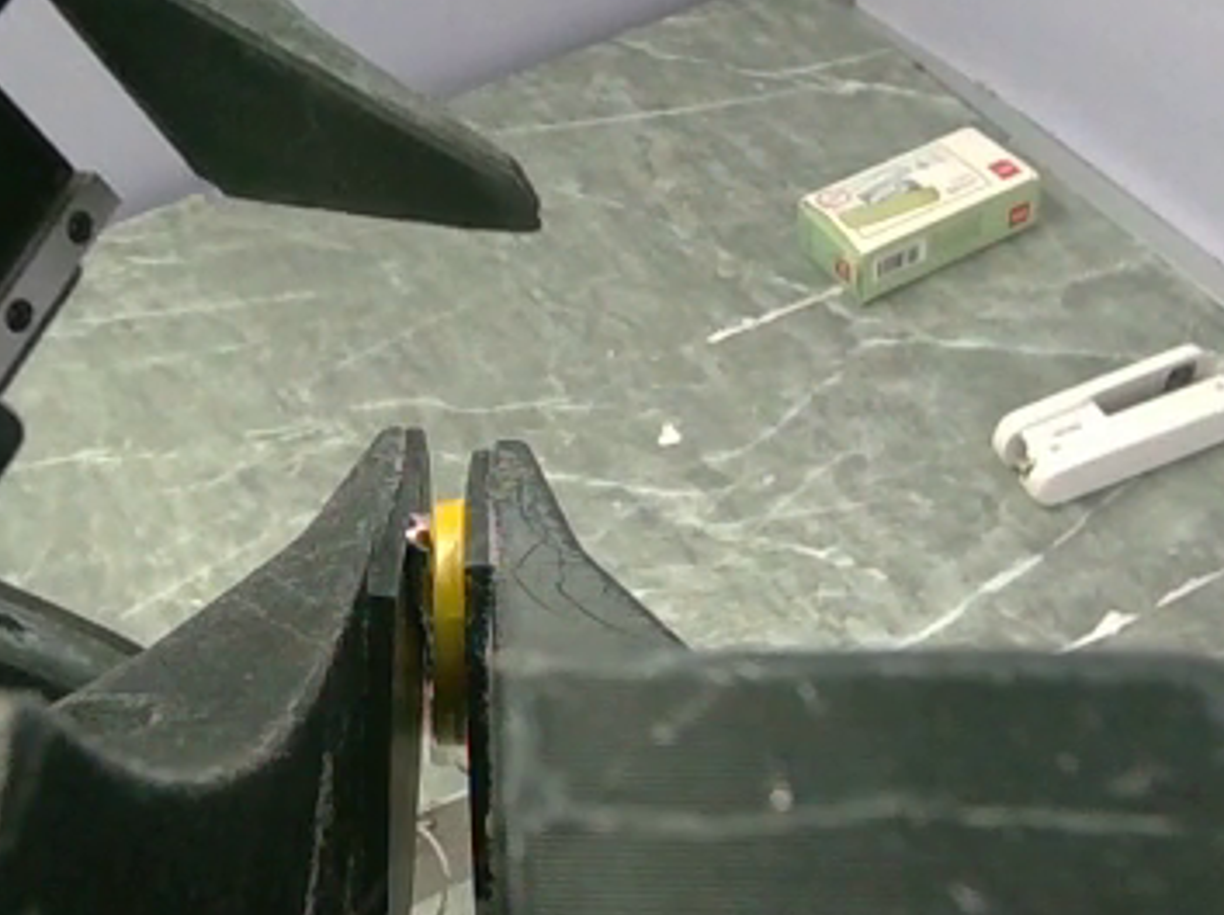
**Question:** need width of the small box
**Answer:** 6.2 cm

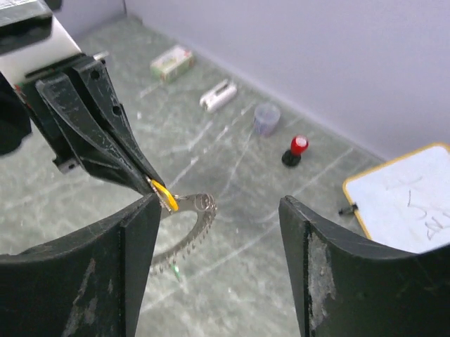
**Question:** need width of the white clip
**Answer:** 4.7 cm

